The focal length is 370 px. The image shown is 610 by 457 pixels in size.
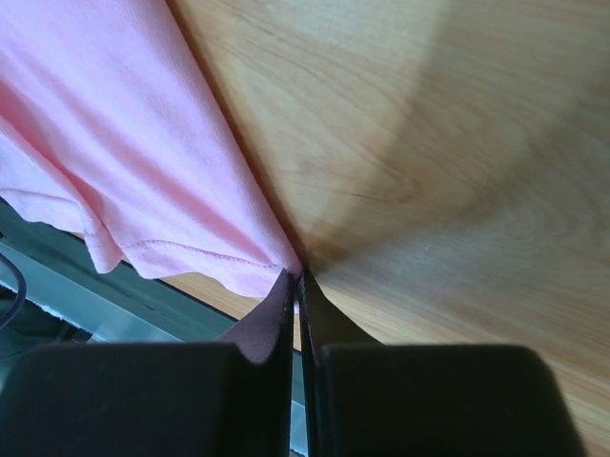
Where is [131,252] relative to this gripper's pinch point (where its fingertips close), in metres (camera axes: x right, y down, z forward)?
(-0.085, -0.007, 0.037)

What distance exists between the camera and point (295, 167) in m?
0.104

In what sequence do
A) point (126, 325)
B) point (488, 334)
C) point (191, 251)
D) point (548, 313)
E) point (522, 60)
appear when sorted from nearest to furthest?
1. point (522, 60)
2. point (548, 313)
3. point (488, 334)
4. point (191, 251)
5. point (126, 325)

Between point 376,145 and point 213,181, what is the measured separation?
0.171ft

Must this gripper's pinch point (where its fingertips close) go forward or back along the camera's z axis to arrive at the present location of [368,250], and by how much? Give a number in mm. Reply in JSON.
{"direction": "back", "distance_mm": 31}

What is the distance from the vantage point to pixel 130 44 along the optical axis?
0.085 meters

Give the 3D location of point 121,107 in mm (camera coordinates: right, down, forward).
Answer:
(-51, -34, 105)

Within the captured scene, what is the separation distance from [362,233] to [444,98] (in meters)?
0.051

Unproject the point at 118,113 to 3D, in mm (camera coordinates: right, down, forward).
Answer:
(-54, -33, 108)

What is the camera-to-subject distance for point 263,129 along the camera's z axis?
9.8 cm

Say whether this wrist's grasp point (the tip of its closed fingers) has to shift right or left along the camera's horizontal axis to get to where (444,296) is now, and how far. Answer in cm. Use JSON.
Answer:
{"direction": "right", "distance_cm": 4.7}

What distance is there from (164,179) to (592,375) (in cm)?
15.1

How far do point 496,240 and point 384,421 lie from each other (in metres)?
0.075

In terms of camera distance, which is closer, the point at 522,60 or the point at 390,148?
the point at 522,60

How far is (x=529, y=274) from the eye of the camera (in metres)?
0.095

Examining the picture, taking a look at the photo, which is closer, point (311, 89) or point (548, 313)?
point (311, 89)

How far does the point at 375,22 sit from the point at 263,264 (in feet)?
0.307

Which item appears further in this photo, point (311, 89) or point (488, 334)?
point (488, 334)

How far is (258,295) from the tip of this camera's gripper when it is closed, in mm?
26

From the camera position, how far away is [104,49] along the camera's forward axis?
0.090m

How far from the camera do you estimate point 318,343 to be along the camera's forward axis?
3.00 inches

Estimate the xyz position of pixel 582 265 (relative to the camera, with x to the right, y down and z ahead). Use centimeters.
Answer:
(6.6, 0.9, 8.5)

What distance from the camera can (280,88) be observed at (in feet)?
0.280

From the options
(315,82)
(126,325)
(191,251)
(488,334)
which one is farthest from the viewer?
(126,325)

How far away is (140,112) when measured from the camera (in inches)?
4.05

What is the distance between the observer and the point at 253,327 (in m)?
0.087

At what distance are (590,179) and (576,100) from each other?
0.017m
